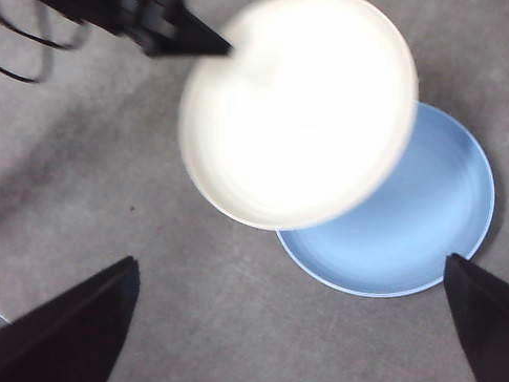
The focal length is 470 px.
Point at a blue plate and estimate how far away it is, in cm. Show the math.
Pixel: (386, 248)
Edges: (330, 285), (480, 147)
Size in pixels = √((480 - 330)² + (285 - 147)²) = 204 px
Physical size ≈ 18.6 cm
Depth = focal length × physical size / size in pixels = 470 × 18.6 / 204 = 42.9 cm
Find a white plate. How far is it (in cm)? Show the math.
Pixel: (296, 122)
Edges: (220, 209), (378, 11)
Size in pixels = √((378 - 220)² + (209 - 11)²) = 253 px
Physical size ≈ 19.7 cm
Depth = focal length × physical size / size in pixels = 470 × 19.7 / 253 = 36.6 cm
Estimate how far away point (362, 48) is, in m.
0.374
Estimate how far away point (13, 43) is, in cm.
69.5
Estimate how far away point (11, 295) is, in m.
0.484
